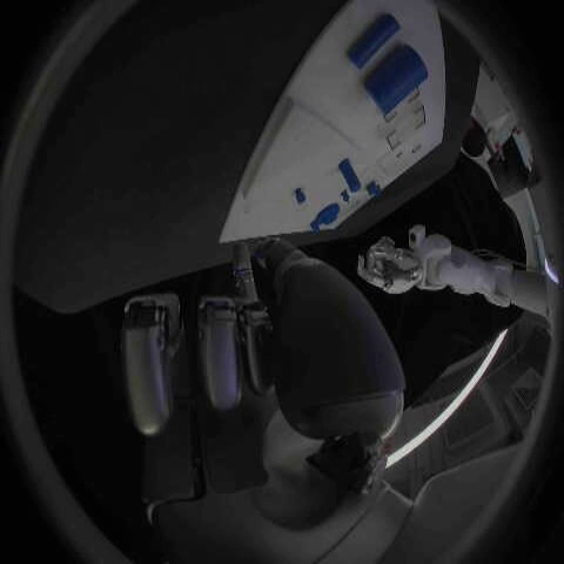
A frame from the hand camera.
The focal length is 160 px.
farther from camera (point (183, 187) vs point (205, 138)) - point (183, 187)
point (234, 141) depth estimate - 0.12 meters
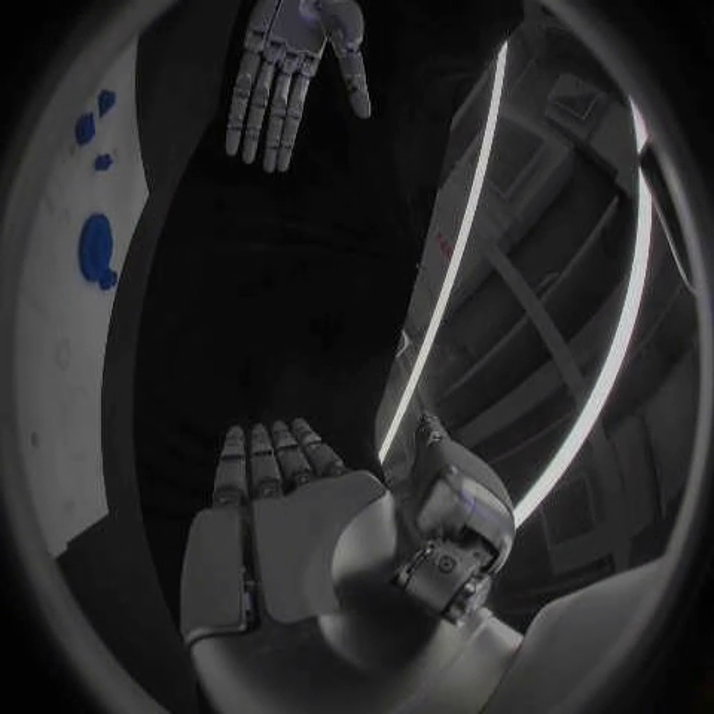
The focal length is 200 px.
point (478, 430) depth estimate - 2.37 meters
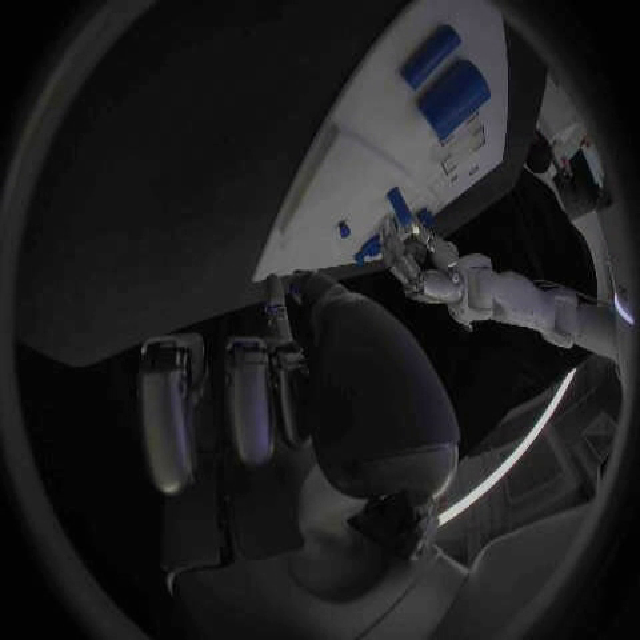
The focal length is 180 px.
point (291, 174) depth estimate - 0.13 meters
